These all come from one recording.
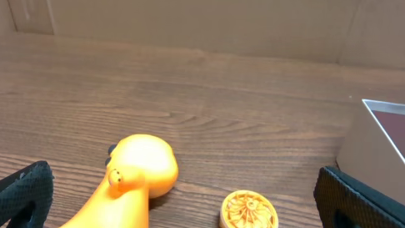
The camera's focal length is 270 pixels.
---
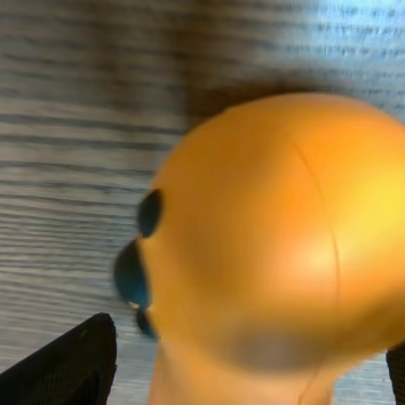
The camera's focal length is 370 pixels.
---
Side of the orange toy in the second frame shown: right.
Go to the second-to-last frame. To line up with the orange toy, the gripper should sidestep left.
